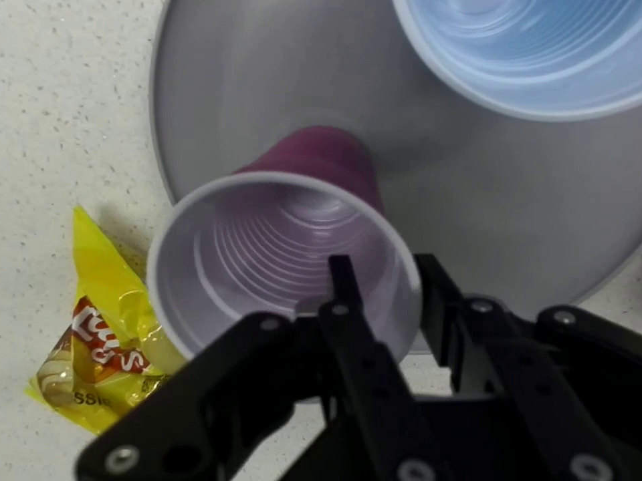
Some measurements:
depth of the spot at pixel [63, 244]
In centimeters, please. 30.1 cm
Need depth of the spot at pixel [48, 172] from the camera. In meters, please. 0.280 m
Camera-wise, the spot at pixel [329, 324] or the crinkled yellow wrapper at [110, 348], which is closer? The spot at pixel [329, 324]
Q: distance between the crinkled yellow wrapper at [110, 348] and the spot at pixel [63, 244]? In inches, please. 3.0 in
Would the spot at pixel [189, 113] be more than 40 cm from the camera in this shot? Nope
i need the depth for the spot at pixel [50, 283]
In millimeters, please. 314 mm
